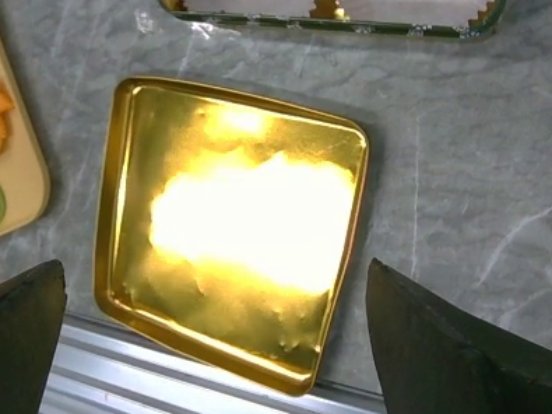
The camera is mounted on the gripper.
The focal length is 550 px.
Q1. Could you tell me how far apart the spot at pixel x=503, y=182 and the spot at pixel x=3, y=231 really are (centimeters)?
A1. ~36.6 centimeters

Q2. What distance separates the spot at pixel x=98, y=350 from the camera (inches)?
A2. ~16.6 inches

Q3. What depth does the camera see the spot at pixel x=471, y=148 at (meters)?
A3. ~0.296 meters

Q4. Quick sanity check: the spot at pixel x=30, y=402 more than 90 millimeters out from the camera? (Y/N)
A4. Y

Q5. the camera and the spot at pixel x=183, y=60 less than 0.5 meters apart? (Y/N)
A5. Y

